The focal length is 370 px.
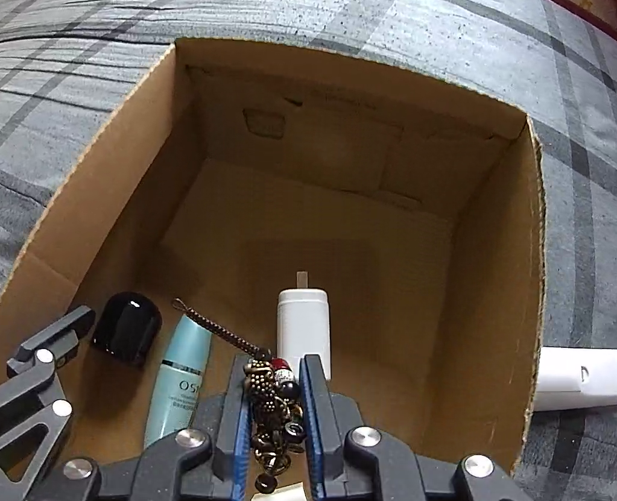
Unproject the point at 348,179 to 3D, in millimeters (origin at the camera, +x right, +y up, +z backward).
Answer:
(29, 51, -263)

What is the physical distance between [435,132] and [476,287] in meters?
0.09

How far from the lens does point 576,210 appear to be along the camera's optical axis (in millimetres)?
294

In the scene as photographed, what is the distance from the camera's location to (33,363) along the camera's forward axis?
0.12 meters

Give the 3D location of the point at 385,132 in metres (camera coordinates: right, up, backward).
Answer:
(0.048, 0.073, -0.218)

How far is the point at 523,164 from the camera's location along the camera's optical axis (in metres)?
0.17

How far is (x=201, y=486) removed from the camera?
0.205ft

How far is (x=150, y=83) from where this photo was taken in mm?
182

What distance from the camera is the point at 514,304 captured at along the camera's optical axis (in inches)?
5.75

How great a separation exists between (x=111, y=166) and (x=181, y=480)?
0.16 meters

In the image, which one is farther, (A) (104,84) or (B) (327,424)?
(A) (104,84)

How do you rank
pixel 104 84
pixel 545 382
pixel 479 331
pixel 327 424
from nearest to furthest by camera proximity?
pixel 327 424, pixel 479 331, pixel 545 382, pixel 104 84

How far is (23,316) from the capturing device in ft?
0.42

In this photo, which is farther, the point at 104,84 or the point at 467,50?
the point at 467,50

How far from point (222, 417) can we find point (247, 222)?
0.19 metres

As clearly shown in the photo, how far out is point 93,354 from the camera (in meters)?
0.20

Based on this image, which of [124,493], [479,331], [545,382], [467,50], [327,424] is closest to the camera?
[124,493]

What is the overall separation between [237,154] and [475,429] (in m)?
0.24

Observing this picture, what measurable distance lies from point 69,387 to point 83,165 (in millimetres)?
130

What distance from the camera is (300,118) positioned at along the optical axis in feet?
0.75

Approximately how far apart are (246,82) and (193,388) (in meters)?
0.19

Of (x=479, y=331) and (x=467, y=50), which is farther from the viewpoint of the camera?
(x=467, y=50)

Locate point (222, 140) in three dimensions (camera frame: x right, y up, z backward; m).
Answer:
(-0.063, 0.083, -0.266)
